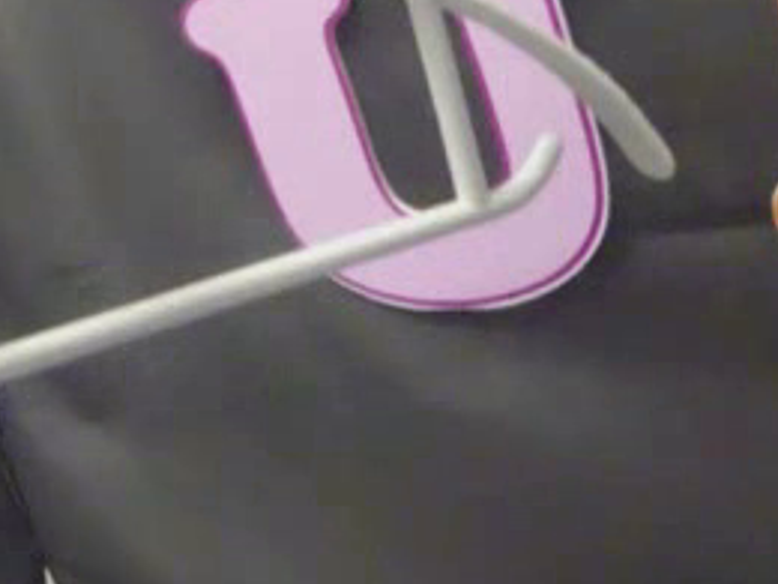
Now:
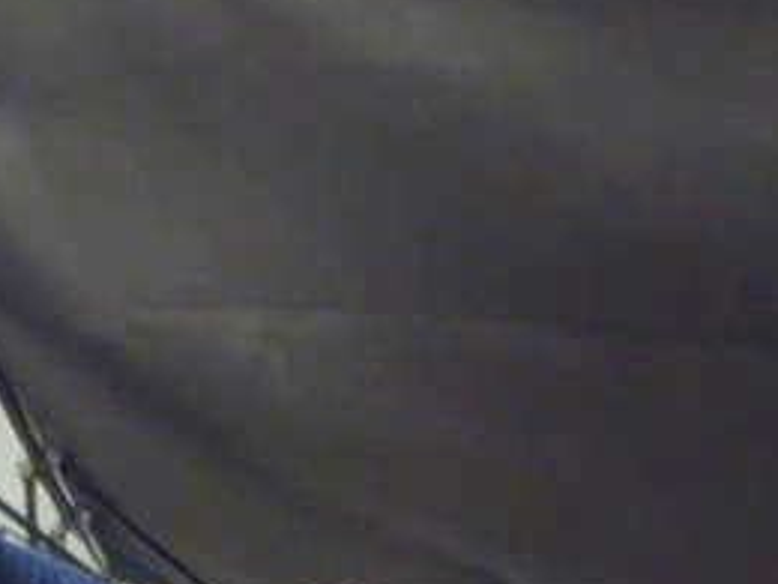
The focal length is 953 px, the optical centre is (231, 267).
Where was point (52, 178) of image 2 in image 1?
[163, 489]
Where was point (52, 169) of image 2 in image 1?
[164, 481]
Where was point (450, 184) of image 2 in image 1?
[528, 516]
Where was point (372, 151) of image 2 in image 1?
[459, 486]
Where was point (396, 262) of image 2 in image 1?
[478, 580]
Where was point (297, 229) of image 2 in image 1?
[389, 549]
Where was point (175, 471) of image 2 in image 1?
out of view
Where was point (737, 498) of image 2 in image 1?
out of view
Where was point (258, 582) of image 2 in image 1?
out of view
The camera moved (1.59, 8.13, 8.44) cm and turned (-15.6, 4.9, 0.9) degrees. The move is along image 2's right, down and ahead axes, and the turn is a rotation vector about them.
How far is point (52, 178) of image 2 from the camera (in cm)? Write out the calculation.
Match in image 1: (163, 489)
Lens distortion: too large to triangulate
Depth ≈ 79.3 cm
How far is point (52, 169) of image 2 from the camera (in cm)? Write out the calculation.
Match in image 1: (164, 481)
Lens distortion: too large to triangulate
Depth ≈ 78.9 cm
